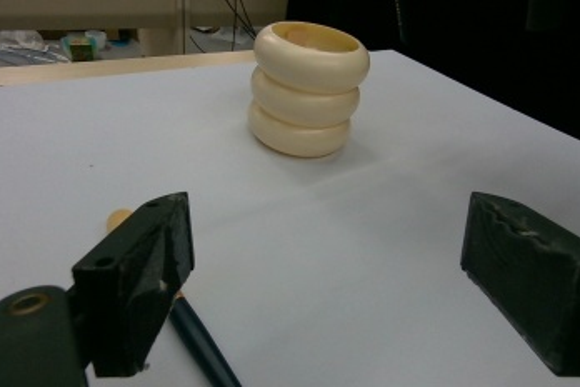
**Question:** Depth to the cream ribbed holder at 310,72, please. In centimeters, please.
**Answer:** 28.4

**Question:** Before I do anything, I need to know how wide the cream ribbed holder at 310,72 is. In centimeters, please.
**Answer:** 9.6

